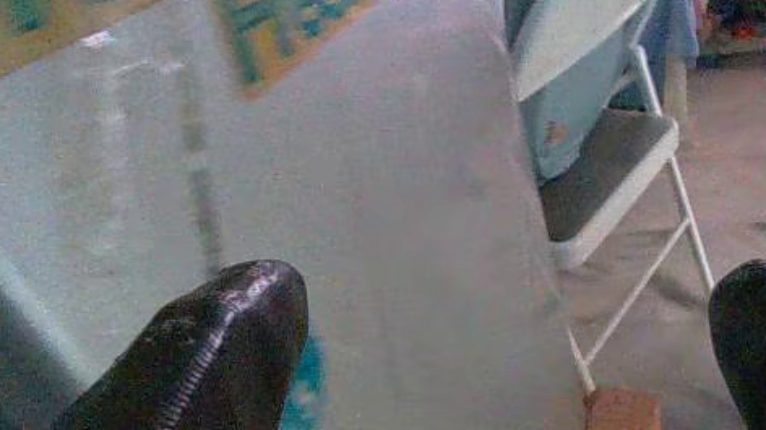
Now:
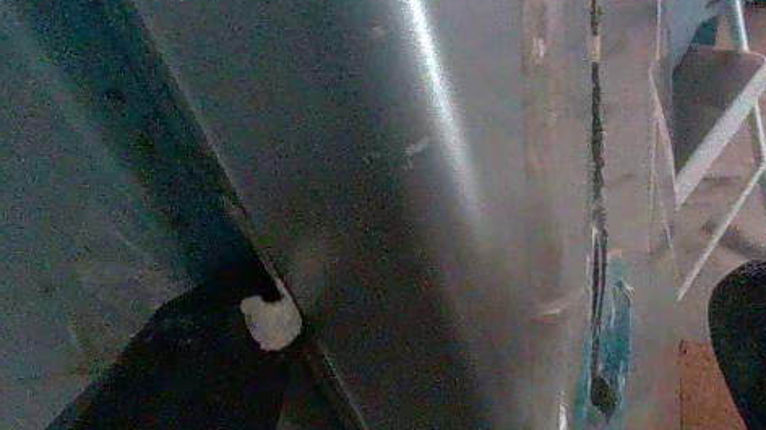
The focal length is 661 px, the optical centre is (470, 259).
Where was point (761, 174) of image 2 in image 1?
[686, 226]
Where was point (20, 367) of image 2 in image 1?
out of view
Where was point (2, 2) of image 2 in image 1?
out of view
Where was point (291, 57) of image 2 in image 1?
out of view
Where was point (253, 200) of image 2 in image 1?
out of view
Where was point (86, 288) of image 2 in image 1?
out of view
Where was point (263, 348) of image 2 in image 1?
out of view
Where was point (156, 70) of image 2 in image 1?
out of view
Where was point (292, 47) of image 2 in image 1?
out of view
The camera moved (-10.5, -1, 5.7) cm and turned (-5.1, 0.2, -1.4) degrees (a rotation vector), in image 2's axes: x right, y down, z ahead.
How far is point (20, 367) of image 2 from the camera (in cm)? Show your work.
Match in image 1: out of view, so can't triangulate
Depth ≈ 9.2 cm
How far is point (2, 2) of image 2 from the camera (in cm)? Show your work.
Match in image 1: out of view, so can't triangulate
Depth ≈ 6.7 cm
